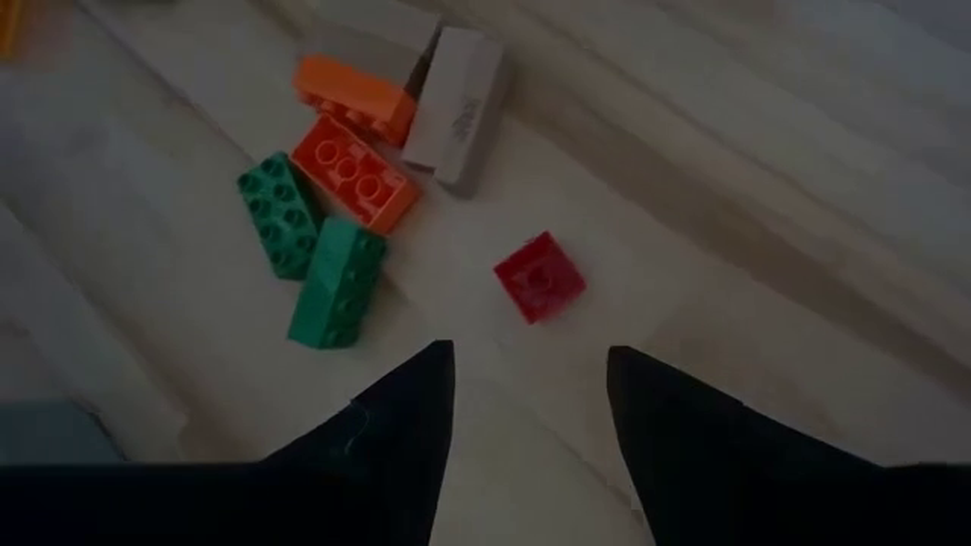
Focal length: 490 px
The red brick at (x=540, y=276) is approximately 3.2 cm in width.
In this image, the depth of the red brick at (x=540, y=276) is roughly 22.9 cm.
